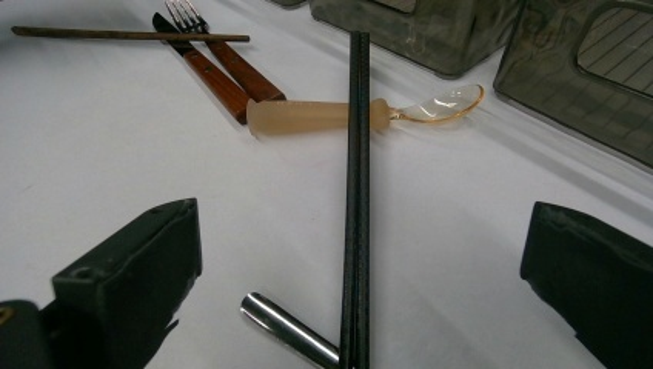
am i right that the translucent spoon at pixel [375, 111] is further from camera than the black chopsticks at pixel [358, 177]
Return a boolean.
True
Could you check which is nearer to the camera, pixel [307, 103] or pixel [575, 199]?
Pixel [575, 199].
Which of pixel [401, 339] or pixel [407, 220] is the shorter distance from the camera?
Pixel [401, 339].
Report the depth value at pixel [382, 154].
Approximately 7.0 inches.
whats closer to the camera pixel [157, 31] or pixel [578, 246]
Pixel [578, 246].
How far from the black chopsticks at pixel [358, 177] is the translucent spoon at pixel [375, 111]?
Approximately 1.9 inches.
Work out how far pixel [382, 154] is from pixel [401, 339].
Approximately 3.6 inches.
